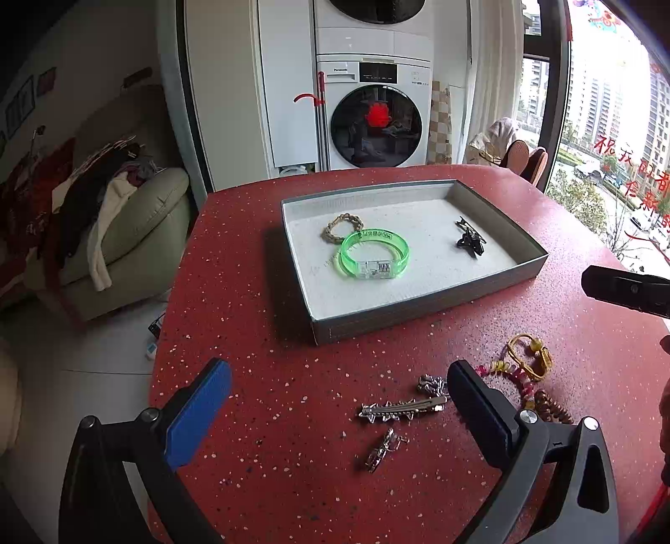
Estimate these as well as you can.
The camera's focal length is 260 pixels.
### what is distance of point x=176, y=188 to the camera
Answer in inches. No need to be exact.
31

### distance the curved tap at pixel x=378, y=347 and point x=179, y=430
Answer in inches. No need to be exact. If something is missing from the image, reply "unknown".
unknown

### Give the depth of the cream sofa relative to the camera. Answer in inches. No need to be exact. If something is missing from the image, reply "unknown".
25

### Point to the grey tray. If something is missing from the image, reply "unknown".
x=419, y=310

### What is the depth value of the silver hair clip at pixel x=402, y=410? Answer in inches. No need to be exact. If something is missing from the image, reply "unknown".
6

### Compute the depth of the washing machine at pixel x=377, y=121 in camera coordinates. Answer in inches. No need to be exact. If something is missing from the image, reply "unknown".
44

